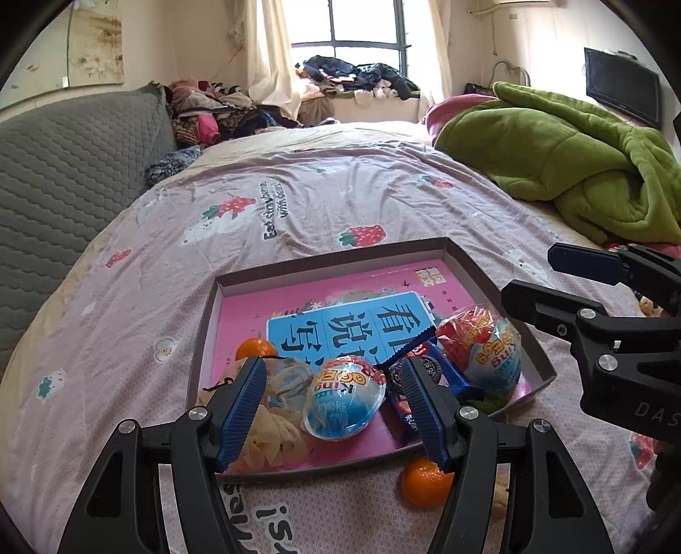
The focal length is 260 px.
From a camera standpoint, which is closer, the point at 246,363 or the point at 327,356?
the point at 246,363

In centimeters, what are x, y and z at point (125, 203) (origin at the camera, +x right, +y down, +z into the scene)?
(-83.5, -35.1, 74.9)

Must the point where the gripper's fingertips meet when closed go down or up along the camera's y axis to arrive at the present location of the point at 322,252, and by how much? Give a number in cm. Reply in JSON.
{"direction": "up", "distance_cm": 9.1}

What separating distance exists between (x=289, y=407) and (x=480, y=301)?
225 mm

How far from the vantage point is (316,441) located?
0.163 meters

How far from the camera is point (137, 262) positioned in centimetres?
38.2

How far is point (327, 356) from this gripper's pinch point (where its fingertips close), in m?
0.107

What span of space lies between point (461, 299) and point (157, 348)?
0.350 metres

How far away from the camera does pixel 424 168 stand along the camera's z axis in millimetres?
590

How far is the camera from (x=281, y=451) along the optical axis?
0.485ft

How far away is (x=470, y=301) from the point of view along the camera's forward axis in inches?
10.56

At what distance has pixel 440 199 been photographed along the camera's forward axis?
457mm

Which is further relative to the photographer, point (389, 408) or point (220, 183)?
point (220, 183)

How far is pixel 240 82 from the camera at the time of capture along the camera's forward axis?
1.720m

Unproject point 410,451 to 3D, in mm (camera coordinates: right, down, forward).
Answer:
(49, 105, 146)

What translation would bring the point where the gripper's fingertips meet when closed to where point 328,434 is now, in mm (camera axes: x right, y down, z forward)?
(-5, 50, 11)

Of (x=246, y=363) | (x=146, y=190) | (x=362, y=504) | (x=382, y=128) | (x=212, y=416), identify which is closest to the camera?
(x=212, y=416)

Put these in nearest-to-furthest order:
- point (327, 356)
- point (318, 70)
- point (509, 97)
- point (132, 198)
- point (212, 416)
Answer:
point (212, 416), point (327, 356), point (509, 97), point (132, 198), point (318, 70)

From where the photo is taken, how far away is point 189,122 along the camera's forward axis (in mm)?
1258

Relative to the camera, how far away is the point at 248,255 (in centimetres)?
37.2

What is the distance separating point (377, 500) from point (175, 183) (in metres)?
0.940

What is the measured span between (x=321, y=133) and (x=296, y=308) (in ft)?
3.792

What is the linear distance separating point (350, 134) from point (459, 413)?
1234 millimetres

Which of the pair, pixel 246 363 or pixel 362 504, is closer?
pixel 246 363

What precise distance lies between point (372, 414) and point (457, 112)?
843mm

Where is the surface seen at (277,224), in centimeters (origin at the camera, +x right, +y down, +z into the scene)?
(-9.8, -11.2, 41.8)

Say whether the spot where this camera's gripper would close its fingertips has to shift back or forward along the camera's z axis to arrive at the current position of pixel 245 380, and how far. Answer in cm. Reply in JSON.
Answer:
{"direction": "back", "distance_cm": 3.6}
